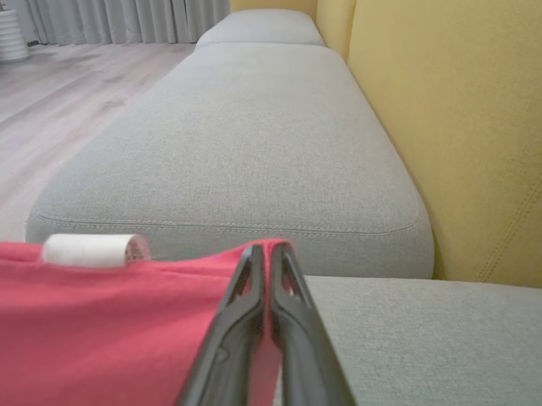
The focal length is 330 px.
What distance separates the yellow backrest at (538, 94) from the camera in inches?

12.3

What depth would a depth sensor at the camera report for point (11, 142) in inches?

53.5

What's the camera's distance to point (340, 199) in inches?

16.5

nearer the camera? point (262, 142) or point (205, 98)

point (262, 142)

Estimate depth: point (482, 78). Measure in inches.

15.5

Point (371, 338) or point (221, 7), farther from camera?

point (221, 7)

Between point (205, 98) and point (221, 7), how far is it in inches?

110.0

